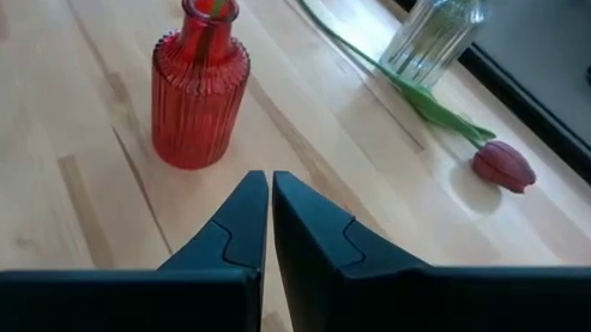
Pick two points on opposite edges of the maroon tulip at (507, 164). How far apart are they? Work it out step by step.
Physical size ≈ 3.1 cm
Edges: (491, 181), (519, 153)
Apparent size = √((519 - 491)² + (181 - 153)²) = 40 px
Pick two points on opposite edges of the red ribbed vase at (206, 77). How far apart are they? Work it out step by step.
Physical size ≈ 5.6 cm
Edges: (152, 77), (247, 77)
Apparent size = 247 - 152 = 95 px
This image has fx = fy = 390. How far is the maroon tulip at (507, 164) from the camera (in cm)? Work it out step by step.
Depth = focal length · physical size / apparent size = 390 · 3.1 / 40 = 30.2 cm
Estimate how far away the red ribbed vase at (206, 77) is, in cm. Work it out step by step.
Depth = focal length · physical size / apparent size = 390 · 5.6 / 95 = 23.0 cm
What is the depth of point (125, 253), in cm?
24.3
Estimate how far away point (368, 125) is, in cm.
34.3
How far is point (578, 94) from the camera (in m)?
1.841
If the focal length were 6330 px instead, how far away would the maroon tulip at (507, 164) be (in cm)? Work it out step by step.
Depth = focal length · physical size / apparent size = 6330 · 3.1 / 40 = 490.6 cm
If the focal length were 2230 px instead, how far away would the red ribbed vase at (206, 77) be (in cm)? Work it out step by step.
Depth = focal length · physical size / apparent size = 2230 · 5.6 / 95 = 131.5 cm
